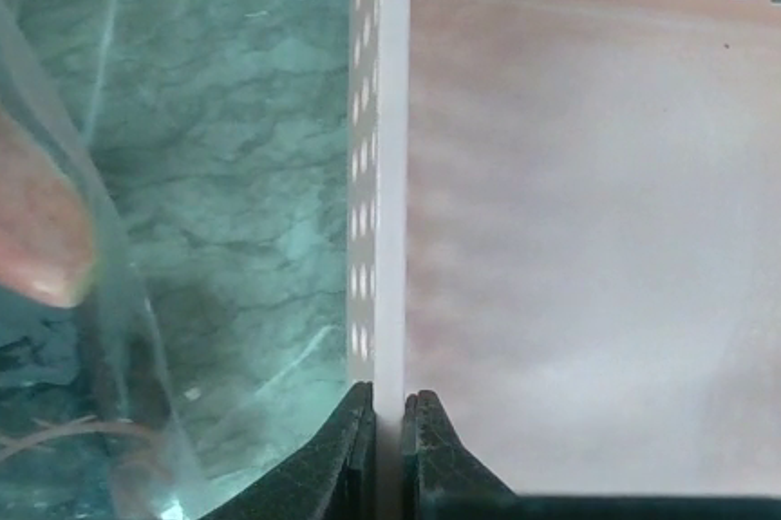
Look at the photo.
Does reaching the pink perforated basket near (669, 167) mean moving the hand left or right? Tell me briefly. Right, I think.
What's the z-distance of the pink perforated basket from the camera? Tell me briefly. 24.0 cm from the camera.
